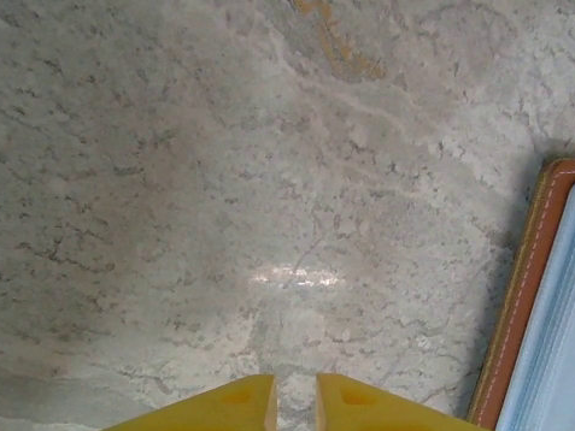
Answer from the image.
In the comparison between the point at x=403, y=134 and the point at x=491, y=259, the closer to the camera is the point at x=403, y=134.
Measured from the camera, the point at x=345, y=307 is 0.12 metres away.
When the point at x=544, y=175 and the point at x=147, y=275 are compared by distance to the camera, the closer is the point at x=147, y=275.
From the viewpoint of this photo, the point at x=538, y=78 is 0.12 metres away.
Seen from the camera, the point at x=440, y=31 lies at a depth of 0.10 metres.
